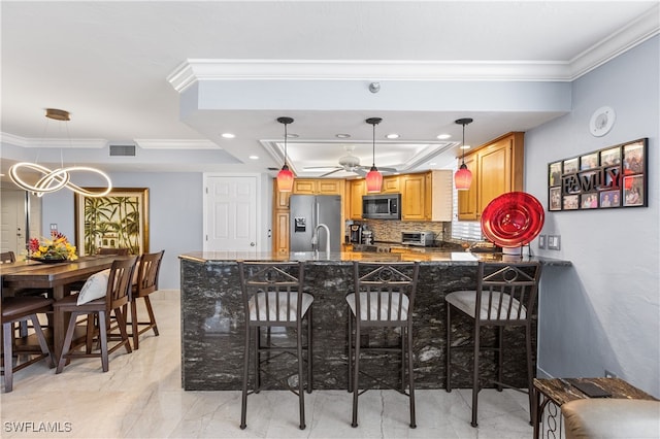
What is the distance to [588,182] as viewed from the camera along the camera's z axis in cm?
220

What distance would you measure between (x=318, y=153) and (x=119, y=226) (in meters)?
3.41

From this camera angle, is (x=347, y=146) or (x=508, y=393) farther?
(x=347, y=146)

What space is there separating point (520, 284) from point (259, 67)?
7.26 ft

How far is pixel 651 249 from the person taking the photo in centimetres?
179

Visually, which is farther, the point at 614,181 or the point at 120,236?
the point at 120,236

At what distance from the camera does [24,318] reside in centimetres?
267

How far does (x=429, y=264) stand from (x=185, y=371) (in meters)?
1.98

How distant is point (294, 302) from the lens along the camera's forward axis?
2.21 meters

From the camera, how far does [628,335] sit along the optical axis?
1931 millimetres

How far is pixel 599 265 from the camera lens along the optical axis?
2137 millimetres

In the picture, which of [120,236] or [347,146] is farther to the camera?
[120,236]

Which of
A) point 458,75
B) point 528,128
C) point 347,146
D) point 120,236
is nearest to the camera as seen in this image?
point 458,75

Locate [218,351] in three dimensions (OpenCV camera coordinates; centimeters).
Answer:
(-85, 101, 258)

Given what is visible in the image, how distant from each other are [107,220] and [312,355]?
4593mm

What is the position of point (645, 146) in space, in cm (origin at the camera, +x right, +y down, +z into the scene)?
(168, -39, 181)

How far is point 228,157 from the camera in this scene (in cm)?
469

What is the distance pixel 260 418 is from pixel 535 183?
271 centimetres

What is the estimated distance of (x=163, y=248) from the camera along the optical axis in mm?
5352

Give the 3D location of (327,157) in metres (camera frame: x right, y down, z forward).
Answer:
(-0.04, -0.98, 5.32)

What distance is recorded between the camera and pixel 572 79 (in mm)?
2365

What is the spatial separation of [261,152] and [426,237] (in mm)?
2808

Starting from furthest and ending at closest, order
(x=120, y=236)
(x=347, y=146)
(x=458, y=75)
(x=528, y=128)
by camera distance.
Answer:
(x=120, y=236)
(x=347, y=146)
(x=528, y=128)
(x=458, y=75)
